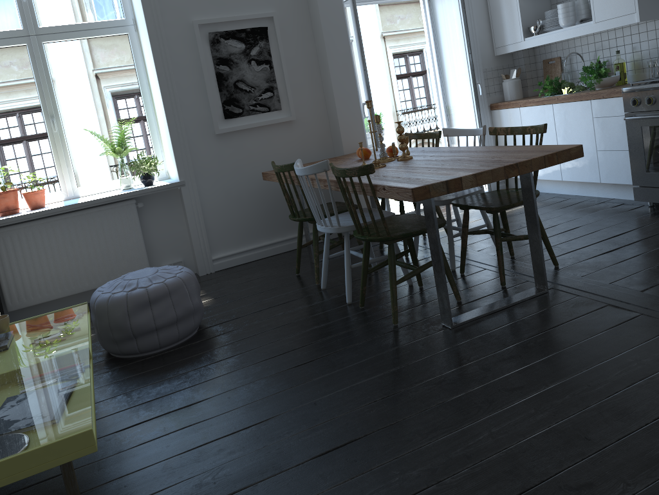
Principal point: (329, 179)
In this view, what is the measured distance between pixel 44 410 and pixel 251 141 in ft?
21.0

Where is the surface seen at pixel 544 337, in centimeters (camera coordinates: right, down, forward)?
(92, 67, 242)

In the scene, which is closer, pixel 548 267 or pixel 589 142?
pixel 548 267

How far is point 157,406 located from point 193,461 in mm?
529

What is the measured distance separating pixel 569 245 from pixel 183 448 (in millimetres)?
2611

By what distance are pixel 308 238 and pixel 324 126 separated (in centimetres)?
111

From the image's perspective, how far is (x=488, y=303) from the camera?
290 centimetres

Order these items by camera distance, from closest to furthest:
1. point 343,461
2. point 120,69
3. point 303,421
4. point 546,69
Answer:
point 343,461
point 303,421
point 120,69
point 546,69

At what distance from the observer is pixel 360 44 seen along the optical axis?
4.88 m

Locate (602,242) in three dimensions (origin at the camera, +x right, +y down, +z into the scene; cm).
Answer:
(170, 39, 354)

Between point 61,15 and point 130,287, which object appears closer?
point 130,287

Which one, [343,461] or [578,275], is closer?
[343,461]

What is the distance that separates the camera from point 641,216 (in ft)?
12.9

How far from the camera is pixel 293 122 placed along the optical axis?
15.7ft

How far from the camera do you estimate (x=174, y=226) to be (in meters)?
4.53

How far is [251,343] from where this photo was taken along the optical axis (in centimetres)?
294

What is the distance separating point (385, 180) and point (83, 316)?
283 inches

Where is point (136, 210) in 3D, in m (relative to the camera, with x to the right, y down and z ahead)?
(-1.47, 0.23, 4.32)

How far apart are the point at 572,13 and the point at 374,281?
290cm

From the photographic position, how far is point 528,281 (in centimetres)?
309

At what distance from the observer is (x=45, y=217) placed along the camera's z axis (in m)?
4.15

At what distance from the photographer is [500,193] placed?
3.39 m

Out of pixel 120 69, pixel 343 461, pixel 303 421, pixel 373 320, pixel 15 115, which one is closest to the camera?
pixel 343 461
